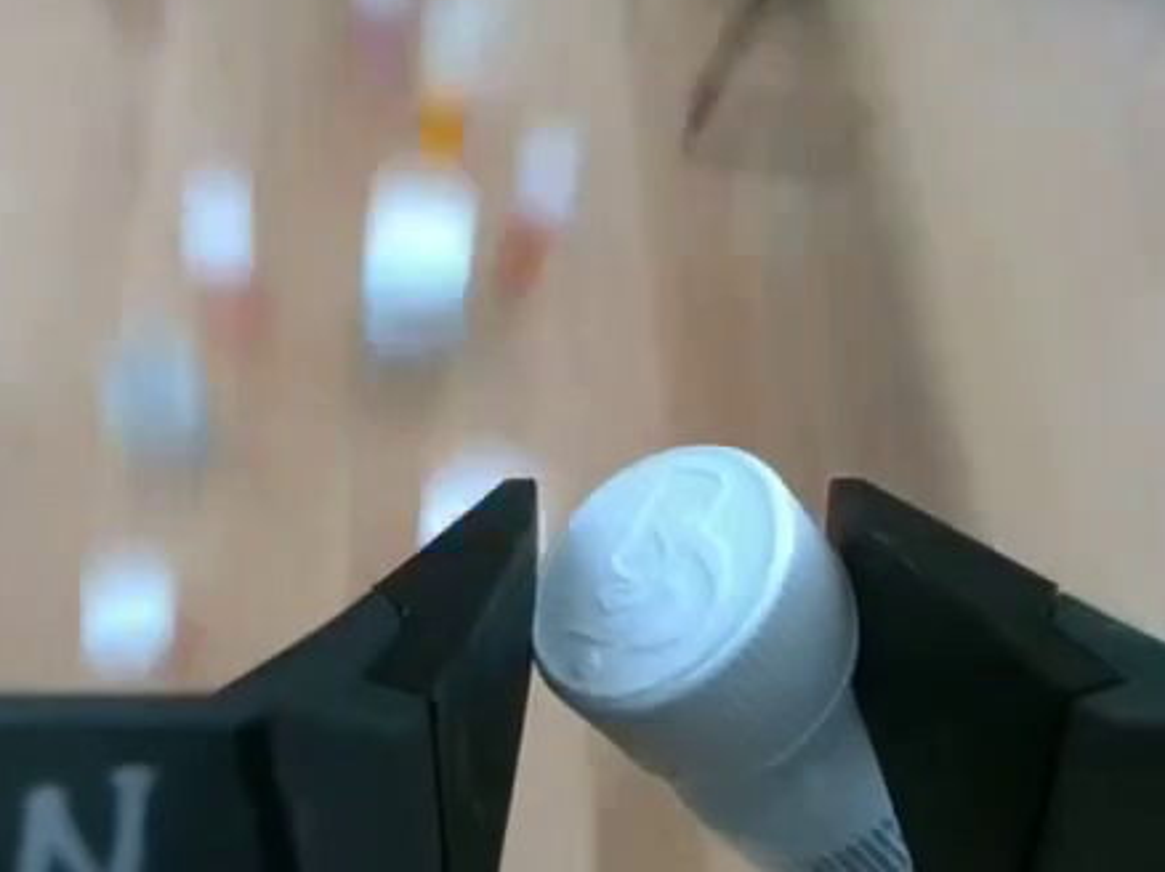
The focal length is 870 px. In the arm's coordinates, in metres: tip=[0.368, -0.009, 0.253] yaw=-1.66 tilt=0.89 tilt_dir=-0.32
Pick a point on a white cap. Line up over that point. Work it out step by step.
White cap: pixel (695, 591)
Where the gripper would land: (668, 541)
Offset right in the image ≈ -0.004 m
Offset up in the image ≈ -0.011 m
Image right, in the arm's axes = (cos(yaw), sin(yaw)) = (cos(-1.66), sin(-1.66)) = (-0.089, -0.996)
Image up, in the arm's axes = (-sin(yaw), cos(yaw)) = (0.996, -0.089)
Move = offset right * image right + offset up * image up = -0.004 * (-0.089, -0.996) + (-0.011) * (0.996, -0.089) = (-0.011, 0.005) m
Goal = tip + move = (0.368, -0.009) + (-0.011, 0.005) = (0.357, -0.004) m
Distance to move = sqrt((-0.011)^2 + 0.005^2) = 0.012 m
Lined up to begin with (within 0.02 m)? 0.012 < 0.02, so yes
